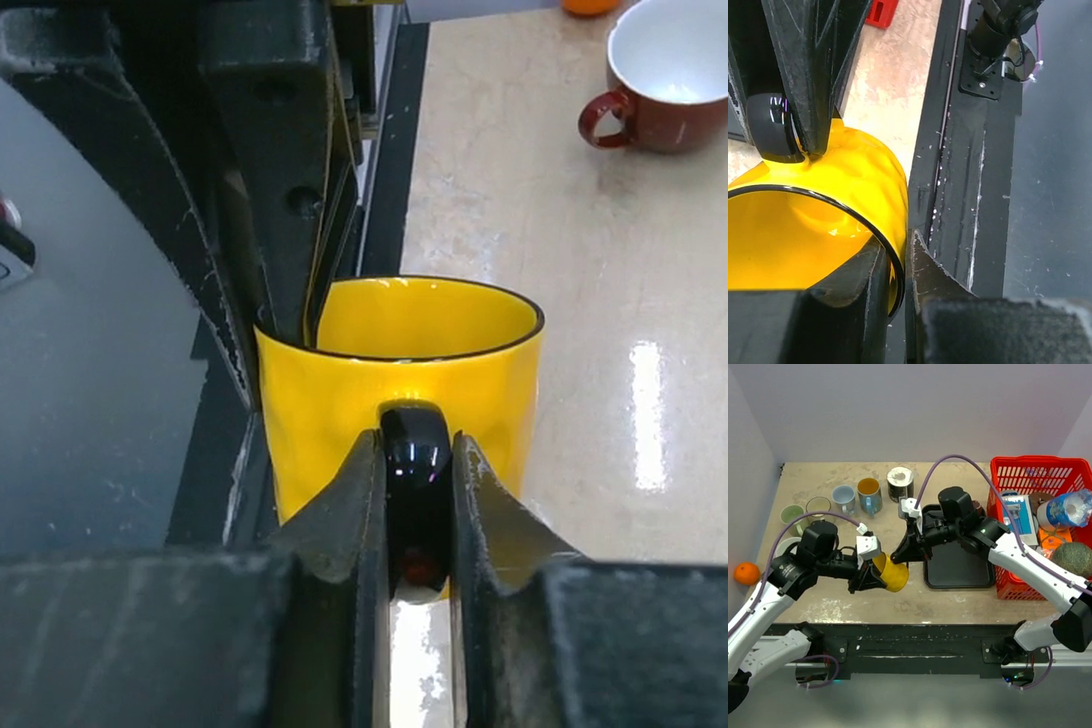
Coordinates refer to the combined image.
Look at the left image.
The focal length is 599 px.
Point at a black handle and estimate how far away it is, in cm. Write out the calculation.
Pixel: (417, 485)
Endpoints: (415, 404), (423, 588)
Span in the image = √((423 - 415)² + (588 - 404)²) = 184 px
Actual span ≈ 4.1 cm
Depth = focal length × actual span / span in the image = 599 × 4.1 / 184 = 13.3 cm
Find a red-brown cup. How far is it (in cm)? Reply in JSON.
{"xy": [685, 67], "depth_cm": 46.6}
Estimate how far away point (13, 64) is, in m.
0.100
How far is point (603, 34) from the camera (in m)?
0.544
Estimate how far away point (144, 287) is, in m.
0.531
